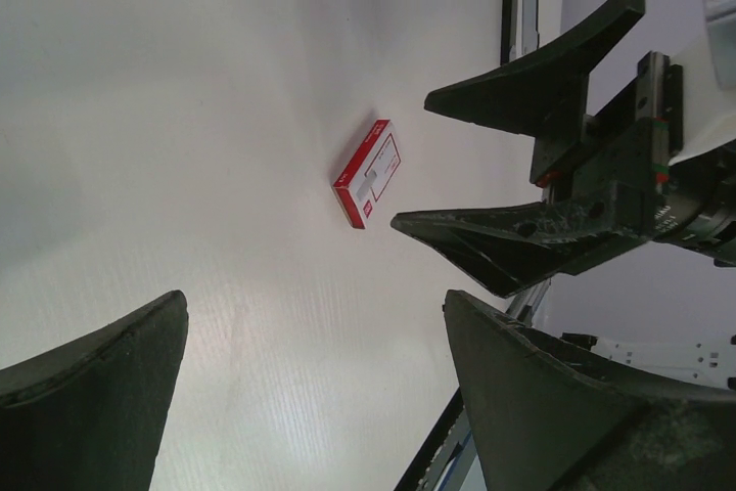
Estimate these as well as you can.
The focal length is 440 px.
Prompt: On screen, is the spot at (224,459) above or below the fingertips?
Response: Below

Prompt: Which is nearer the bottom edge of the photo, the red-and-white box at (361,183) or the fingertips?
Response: The fingertips

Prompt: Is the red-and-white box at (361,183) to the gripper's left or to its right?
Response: Right

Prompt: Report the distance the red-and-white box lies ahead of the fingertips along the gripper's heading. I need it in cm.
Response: Roughly 13.4 centimetres

